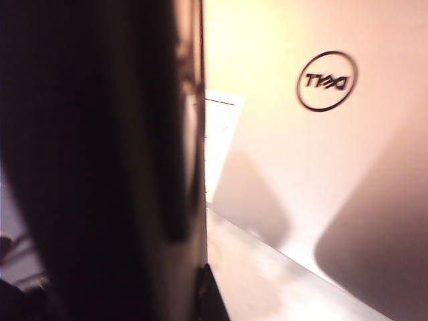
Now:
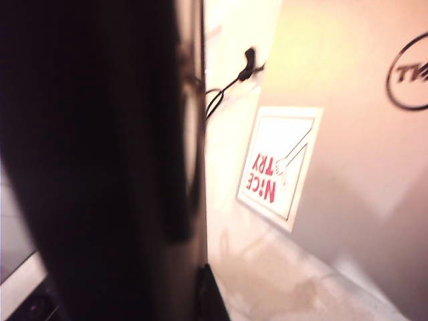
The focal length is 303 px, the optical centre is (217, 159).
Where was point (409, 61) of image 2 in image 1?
[315, 70]
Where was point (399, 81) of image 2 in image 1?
[306, 85]
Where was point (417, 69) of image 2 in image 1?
[321, 79]
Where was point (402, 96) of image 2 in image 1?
[307, 98]
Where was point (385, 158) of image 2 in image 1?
[292, 146]
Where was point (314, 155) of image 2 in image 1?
[234, 138]
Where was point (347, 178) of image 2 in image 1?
[261, 160]
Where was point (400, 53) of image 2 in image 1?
[309, 62]
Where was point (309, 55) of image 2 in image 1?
[232, 47]
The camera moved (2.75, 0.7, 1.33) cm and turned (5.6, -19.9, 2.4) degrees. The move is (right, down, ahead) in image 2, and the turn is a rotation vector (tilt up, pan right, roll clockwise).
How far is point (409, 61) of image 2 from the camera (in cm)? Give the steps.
Match in image 1: (315, 70)
Lens distortion: small
With the camera's turn undone = (315, 70) rotated by (-5.6, 19.9, -2.4) degrees = (443, 80)
Shift in x = 443 - 409 = 34 px
Pixels from centre = 443 - 217 = 226 px
Depth = (focal length * move right - pixels from centre * move ahead) / shift = (303 * 2.75 - 226 * 1.33) / 34 = (833.25 - 300.58) / 34 = 532.67 / 34 = 15.7 cm
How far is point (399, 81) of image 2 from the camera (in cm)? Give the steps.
Match in image 1: (306, 85)
Lens distortion: small
With the camera's turn undone = (306, 85) rotated by (-5.6, 19.9, -2.4) degrees = (432, 99)
Shift in x = 432 - 399 = 33 px
Pixels from centre = 432 - 217 = 215 px
Depth = (focal length * move right - pixels from centre * move ahead) / shift = (303 * 2.75 - 215 * 1.33) / 33 = (833.25 - 285.95) / 33 = 547.3 / 33 = 16.6 cm
